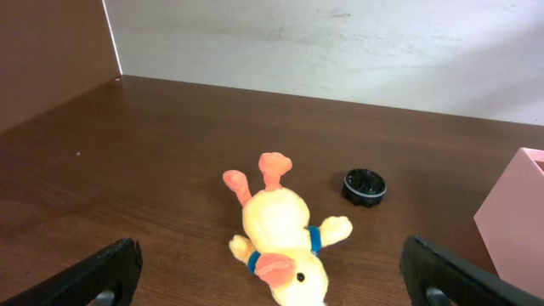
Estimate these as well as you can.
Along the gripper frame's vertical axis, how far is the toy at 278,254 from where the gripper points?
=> 0.104 metres down
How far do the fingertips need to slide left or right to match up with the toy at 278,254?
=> 0.005 metres right
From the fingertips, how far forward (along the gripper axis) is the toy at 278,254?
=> ~0.098 metres
